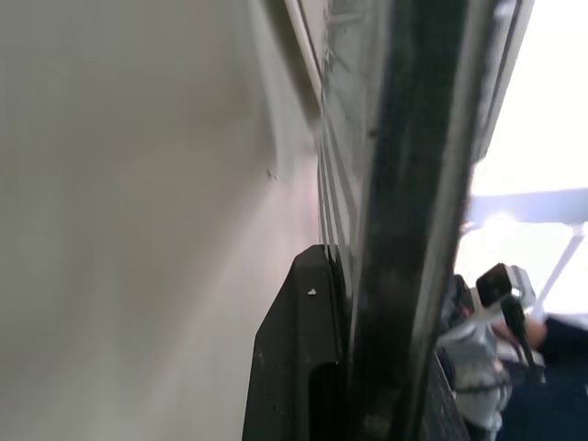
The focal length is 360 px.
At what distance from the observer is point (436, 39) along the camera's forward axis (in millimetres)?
40

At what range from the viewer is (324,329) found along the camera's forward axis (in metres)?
0.06

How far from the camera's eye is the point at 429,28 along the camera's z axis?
4.0 centimetres

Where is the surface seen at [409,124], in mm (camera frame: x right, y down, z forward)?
(14, -12, 43)

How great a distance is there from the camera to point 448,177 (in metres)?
0.04

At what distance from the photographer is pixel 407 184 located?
4.6cm

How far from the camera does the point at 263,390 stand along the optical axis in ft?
0.19

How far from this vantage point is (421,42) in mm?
40

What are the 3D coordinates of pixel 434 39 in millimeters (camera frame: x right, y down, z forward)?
(15, -20, 40)

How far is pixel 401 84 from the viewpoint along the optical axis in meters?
0.04

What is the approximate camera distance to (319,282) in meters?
0.07
